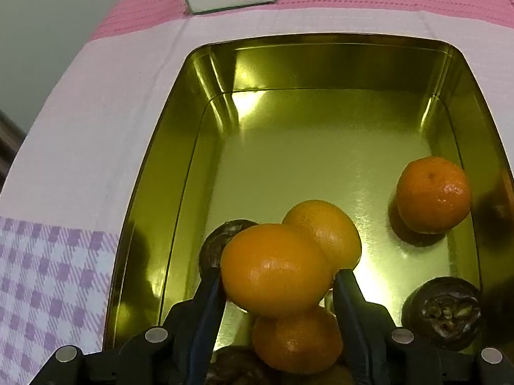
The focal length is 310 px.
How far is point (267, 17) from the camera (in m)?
0.265
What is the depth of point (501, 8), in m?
0.243
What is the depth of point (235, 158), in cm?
19.1
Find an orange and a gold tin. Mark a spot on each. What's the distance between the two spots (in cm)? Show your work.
Orange: pixel (275, 271), depth ≈ 10.0 cm
Gold tin: pixel (272, 123), depth ≈ 19.9 cm
Gap across the image ≈ 7.2 cm
Depth gap = 19.9 − 10.0 = 9.9 cm
Distance = √(gap across the image² + depth gap²) = √(7.2² + 9.9²) = 12.2 cm
